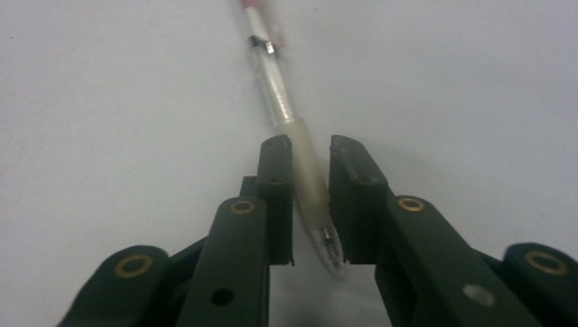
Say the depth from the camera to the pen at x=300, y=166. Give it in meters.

0.100 meters

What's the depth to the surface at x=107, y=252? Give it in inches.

4.1 inches

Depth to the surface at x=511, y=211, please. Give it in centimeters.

10.8 centimeters

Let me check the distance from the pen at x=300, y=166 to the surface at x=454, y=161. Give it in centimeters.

6.2 centimeters

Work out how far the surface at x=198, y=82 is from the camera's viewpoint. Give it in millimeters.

124 millimeters

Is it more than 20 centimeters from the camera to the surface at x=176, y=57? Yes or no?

No

